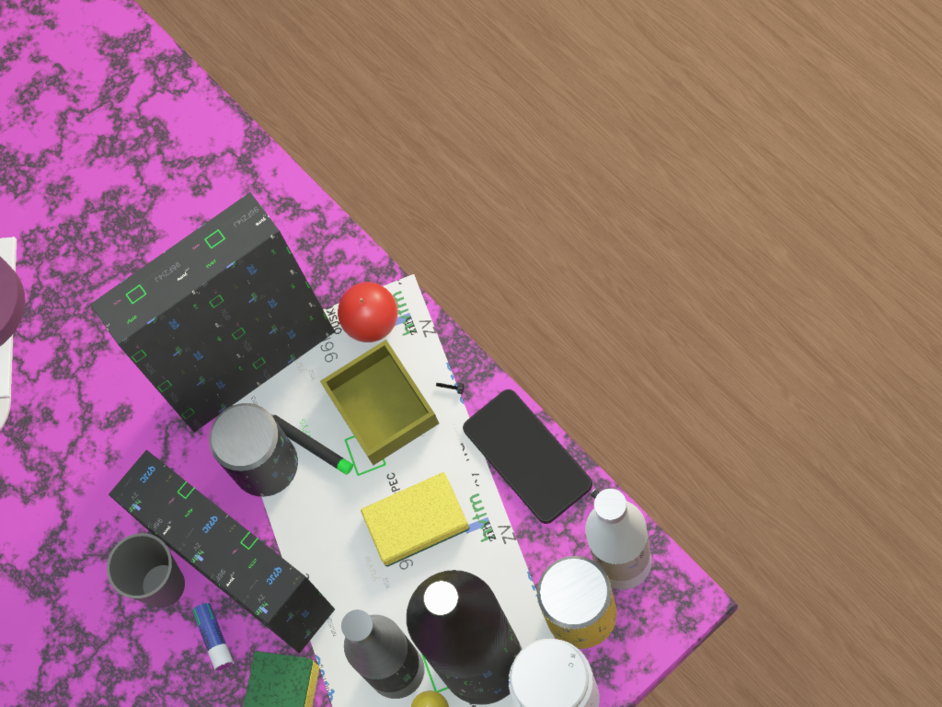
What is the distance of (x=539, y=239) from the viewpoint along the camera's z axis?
10.340ft

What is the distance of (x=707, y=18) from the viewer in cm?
324.7

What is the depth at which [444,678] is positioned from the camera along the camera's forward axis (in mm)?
1909

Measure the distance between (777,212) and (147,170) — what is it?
1.203 m

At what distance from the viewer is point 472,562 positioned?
2074 mm

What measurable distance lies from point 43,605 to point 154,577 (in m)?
0.125

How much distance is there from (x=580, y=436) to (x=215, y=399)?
101.1cm

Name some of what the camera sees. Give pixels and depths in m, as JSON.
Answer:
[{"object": "bottle", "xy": [464, 635], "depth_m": 1.783}, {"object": "box", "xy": [216, 313], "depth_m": 1.969}]

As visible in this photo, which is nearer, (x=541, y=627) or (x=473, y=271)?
(x=541, y=627)

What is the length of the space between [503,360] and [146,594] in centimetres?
116.9

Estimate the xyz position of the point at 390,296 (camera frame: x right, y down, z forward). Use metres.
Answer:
(-0.088, -0.062, 2.139)

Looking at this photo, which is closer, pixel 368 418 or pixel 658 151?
pixel 368 418

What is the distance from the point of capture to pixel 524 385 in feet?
10.079

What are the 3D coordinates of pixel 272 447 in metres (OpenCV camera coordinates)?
(-0.206, 0.098, 2.031)

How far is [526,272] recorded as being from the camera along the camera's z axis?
10.288ft

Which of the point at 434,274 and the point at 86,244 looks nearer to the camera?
the point at 86,244

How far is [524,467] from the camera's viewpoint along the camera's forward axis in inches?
82.42

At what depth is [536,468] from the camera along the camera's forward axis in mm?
2092
